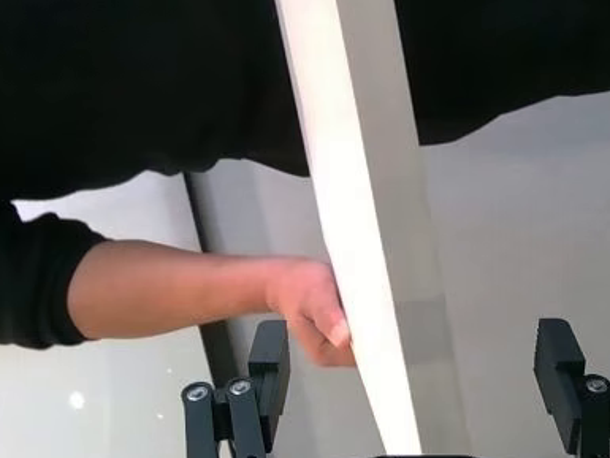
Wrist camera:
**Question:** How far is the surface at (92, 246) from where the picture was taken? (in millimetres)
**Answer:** 619 mm

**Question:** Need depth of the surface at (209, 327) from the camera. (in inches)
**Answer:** 52.0 in

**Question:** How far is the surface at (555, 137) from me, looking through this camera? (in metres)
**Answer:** 1.296 m

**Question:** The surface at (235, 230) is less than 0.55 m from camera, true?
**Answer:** Nope

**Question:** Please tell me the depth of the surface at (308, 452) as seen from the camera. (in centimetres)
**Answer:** 137.3 cm

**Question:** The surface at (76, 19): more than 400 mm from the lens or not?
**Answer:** Yep

